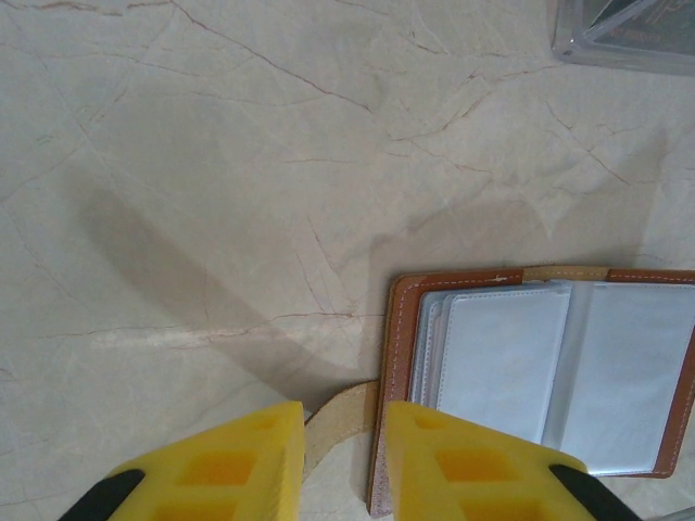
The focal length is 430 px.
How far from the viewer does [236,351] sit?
13.5 centimetres

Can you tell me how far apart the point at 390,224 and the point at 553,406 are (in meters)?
0.11

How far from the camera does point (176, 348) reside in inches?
5.04

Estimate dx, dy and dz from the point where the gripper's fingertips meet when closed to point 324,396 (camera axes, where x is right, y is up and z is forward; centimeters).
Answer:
(-0.7, -1.3, 6.0)

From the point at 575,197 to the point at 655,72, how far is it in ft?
0.19

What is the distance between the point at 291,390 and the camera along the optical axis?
0.15m

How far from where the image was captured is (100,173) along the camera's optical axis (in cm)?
10.8

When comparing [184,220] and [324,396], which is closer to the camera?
[184,220]

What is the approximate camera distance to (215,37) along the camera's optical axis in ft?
0.36

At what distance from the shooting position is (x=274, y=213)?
12.8 centimetres

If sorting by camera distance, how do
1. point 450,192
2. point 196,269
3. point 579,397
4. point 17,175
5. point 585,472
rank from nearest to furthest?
point 585,472
point 17,175
point 196,269
point 450,192
point 579,397

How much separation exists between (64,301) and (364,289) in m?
0.09

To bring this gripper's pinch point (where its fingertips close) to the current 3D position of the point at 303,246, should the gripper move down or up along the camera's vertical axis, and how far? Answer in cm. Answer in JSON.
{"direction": "up", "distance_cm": 4.0}

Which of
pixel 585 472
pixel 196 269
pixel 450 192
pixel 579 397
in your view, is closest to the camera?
pixel 585 472

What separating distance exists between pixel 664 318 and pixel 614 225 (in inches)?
1.81

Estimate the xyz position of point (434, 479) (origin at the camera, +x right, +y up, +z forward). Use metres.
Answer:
(0.013, -0.031, 0.060)

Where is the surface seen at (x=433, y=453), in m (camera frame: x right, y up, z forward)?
(0.015, -0.030, 0.068)

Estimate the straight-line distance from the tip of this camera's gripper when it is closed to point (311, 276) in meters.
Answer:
0.06

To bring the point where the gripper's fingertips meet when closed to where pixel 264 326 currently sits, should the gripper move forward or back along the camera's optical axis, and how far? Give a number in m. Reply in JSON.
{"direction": "forward", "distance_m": 0.044}

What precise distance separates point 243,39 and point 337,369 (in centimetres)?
10.8

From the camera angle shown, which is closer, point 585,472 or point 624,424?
point 585,472

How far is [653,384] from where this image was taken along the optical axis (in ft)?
0.63

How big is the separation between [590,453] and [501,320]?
9.8 cm

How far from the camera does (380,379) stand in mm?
160

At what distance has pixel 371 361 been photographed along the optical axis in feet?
0.51

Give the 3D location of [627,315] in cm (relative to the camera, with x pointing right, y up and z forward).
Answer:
(12.2, -2.3, 18.1)

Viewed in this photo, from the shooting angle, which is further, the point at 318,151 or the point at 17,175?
the point at 318,151
